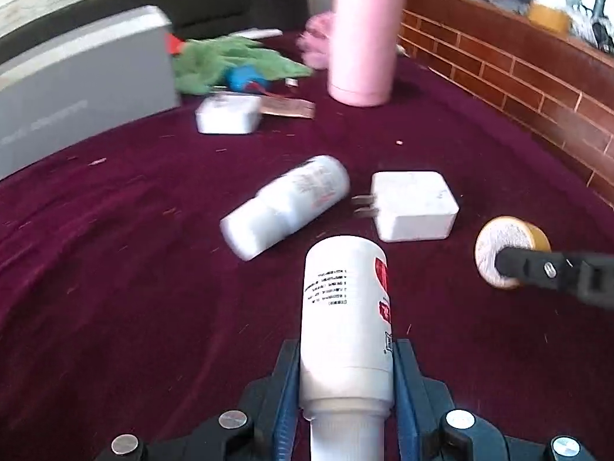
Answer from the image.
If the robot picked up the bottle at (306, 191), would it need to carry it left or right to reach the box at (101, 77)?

left

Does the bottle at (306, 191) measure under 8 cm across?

yes

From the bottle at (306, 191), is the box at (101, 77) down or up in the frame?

up

